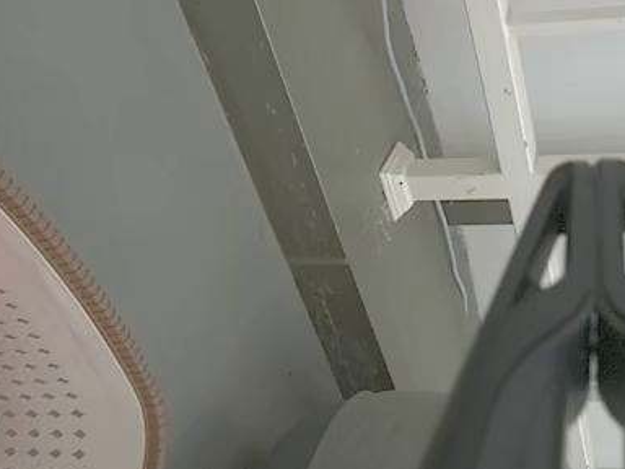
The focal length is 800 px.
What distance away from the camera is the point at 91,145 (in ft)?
2.21

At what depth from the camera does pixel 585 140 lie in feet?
3.64

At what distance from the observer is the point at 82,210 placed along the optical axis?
0.67m

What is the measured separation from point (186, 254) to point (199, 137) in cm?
10.7

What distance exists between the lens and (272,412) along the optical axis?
902 mm

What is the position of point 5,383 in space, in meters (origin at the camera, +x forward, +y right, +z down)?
(0.538, -0.169, 0.083)

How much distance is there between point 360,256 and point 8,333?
1.483ft

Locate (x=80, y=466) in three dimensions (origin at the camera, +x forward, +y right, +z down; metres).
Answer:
(0.539, -0.129, 0.133)

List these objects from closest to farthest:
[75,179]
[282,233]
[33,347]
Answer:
[33,347]
[75,179]
[282,233]

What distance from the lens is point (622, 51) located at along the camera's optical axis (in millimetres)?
997

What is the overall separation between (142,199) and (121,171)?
0.03 metres

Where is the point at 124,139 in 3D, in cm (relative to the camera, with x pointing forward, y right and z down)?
(70.3, -14.4, -7.9)

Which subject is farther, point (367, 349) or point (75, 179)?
point (367, 349)

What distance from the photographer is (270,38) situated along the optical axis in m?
0.75

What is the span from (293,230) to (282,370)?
152mm

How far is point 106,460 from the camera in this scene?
0.54m

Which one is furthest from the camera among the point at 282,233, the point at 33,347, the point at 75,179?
the point at 282,233

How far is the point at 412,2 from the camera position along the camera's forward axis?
1061mm

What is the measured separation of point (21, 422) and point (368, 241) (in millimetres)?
461

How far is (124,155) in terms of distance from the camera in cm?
70.4

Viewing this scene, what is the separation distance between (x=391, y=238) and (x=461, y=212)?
226 mm
